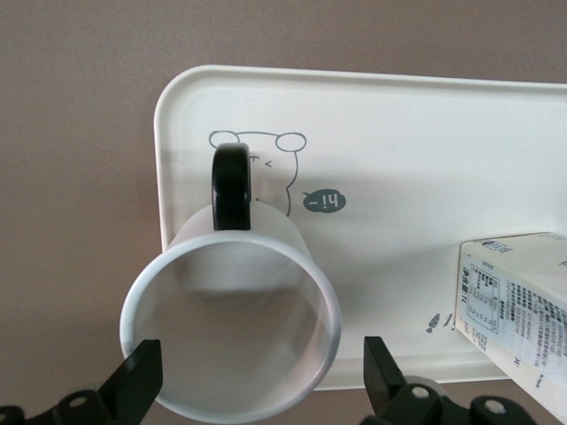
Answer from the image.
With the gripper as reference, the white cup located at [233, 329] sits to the left.
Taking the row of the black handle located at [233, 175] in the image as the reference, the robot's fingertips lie below it.
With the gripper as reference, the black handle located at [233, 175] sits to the left.
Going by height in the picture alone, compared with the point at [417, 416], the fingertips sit higher.
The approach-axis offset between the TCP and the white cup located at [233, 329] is 0.05 m.
